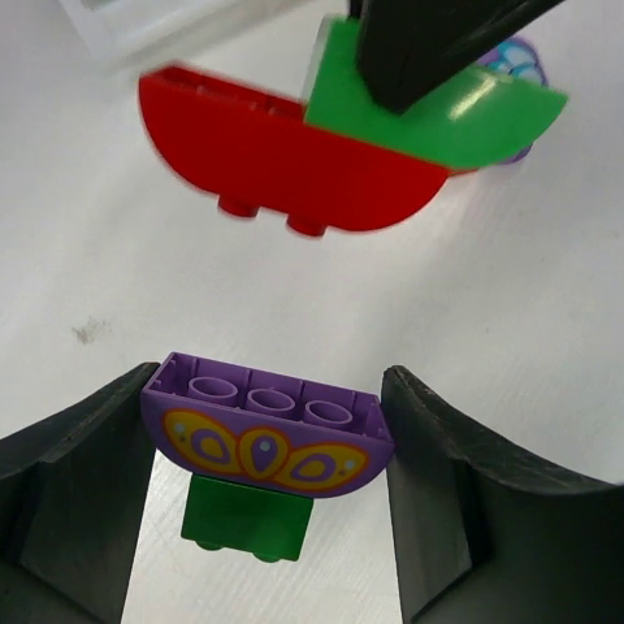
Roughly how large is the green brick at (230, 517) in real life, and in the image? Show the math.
True size ≈ 3.1 cm
Edge pixels: (184, 508), (304, 533)
Size in pixels = sqrt((304 - 184)^2 + (533 - 508)^2) = 123 px
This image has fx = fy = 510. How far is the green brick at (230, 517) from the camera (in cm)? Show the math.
Depth = focal length * true size / size in pixels = 510 * 3.1 / 123 = 12.9 cm
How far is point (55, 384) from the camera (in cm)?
29.2
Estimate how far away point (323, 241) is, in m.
0.294
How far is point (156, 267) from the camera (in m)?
0.300
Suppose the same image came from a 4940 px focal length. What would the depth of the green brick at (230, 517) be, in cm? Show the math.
Depth = focal length * true size / size in pixels = 4940 * 3.1 / 123 = 124.5 cm
